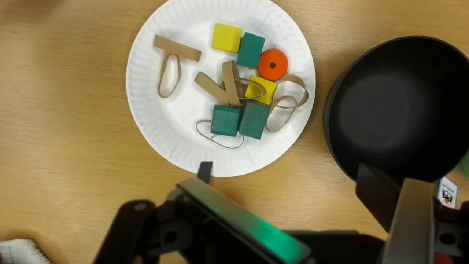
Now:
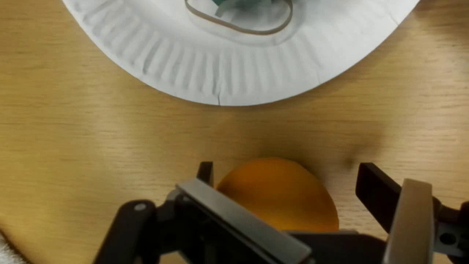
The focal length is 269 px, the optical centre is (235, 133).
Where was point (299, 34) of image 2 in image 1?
[245, 148]
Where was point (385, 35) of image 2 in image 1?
[278, 155]
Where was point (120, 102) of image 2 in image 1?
[148, 166]
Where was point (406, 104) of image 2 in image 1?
[286, 181]
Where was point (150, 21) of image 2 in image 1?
[175, 131]
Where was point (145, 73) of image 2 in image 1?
[170, 157]
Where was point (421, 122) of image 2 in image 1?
[292, 189]
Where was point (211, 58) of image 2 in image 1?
[204, 153]
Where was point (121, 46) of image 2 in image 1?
[160, 143]
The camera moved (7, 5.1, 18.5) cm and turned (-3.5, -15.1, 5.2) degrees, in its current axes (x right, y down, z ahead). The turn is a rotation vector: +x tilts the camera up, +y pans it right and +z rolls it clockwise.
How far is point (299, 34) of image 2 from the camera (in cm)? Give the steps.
Same point in image 1: (245, 148)
Lens distortion: small
Corrected for the turn = (245, 148) rotated by (3.5, 15.1, -5.2) degrees = (319, 127)
Shift in y = 127 - 34 = 93 px
Pixels from centre = 127 - 133 = -6 px
Depth = (focal length * move down - pixels from centre * move ahead) / shift = (269 * 5.1 - (-6) * 18.5) / 93 = (1371.9 - (-111)) / 93 = 1482.9 / 93 = 15.9 cm
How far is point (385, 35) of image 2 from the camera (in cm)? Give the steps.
Same point in image 1: (278, 155)
Lens distortion: small
Corrected for the turn = (278, 155) rotated by (3.5, 15.1, -5.2) degrees = (357, 132)
Shift in y = 132 - 35 = 97 px
Pixels from centre = 132 - 133 = -1 px
Depth = (focal length * move down - pixels from centre * move ahead) / shift = (269 * 5.1 - (-1) * 18.5) / 97 = (1371.9 - (-18.5)) / 97 = 1390.4 / 97 = 14.3 cm
